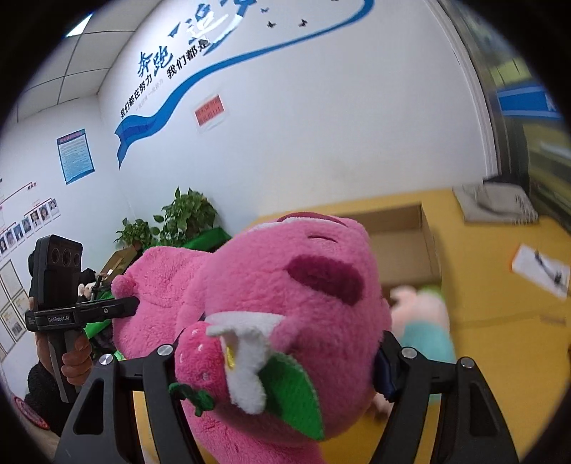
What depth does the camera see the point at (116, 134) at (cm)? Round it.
About 158 centimeters.
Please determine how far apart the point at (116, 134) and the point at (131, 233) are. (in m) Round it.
About 1.12 meters.
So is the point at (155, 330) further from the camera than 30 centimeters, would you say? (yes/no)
No.
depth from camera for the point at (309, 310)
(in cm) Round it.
About 7 centimeters.
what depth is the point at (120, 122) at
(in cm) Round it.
About 147 centimeters.
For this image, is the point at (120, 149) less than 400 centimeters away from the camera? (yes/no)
Yes.
